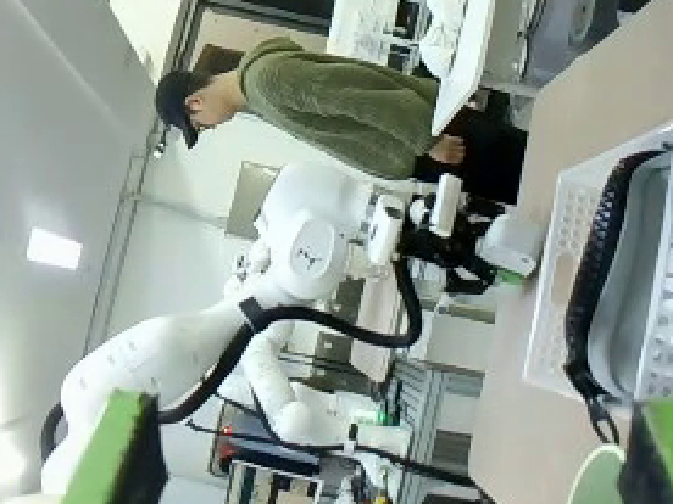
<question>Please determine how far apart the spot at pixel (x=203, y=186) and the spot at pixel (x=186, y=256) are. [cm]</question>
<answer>43.5</answer>
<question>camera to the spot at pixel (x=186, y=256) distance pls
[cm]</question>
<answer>515.4</answer>
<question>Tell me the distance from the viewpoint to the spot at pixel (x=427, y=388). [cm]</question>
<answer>262.1</answer>
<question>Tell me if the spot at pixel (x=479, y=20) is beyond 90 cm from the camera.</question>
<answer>Yes.</answer>
